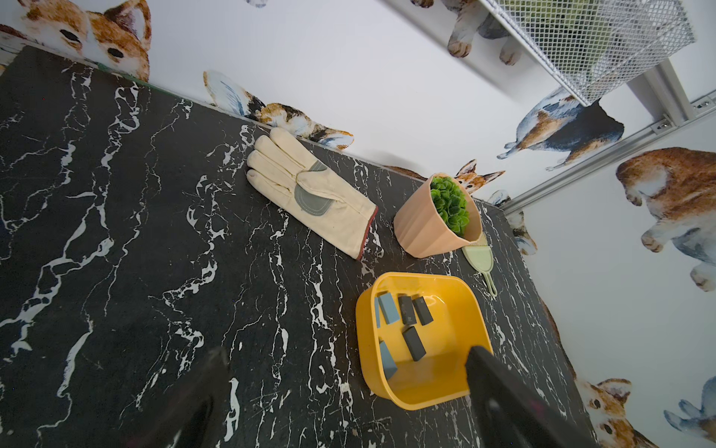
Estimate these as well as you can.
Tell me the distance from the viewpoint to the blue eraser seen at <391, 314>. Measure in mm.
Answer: Approximately 414 millimetres.
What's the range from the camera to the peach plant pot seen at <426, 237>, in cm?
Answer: Approximately 44.0 centimetres.
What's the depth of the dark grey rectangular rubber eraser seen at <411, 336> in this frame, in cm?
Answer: 41.5 centimetres, roughly.
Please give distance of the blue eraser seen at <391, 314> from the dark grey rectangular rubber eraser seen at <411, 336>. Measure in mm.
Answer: Around 48 millimetres.
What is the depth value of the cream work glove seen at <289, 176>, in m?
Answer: About 0.429 metres from the camera.
